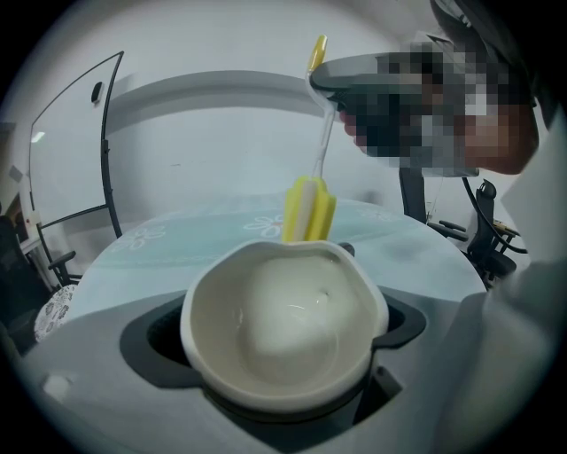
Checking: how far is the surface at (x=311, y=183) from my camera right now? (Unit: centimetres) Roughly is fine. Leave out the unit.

12

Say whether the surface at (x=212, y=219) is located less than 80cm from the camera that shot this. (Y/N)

Y

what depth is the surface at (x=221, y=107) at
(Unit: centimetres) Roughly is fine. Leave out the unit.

67

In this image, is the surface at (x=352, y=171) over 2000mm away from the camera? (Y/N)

N

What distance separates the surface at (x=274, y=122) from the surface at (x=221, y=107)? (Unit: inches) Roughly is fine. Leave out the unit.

15

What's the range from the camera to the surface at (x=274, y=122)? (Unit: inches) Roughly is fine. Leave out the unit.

32

